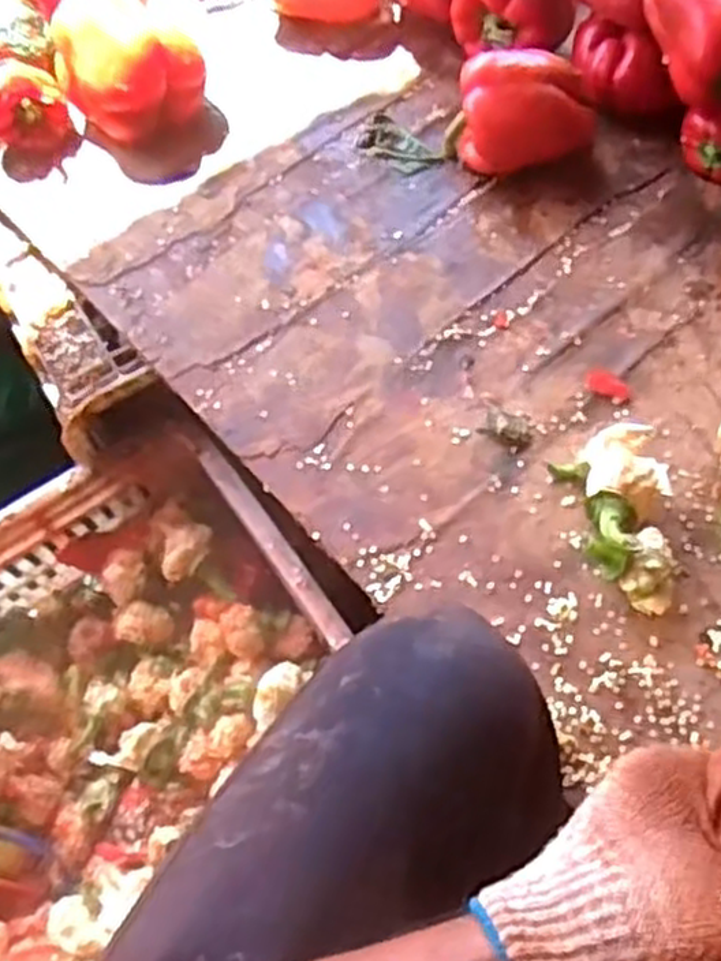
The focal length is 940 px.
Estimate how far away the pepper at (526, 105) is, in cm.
72.7
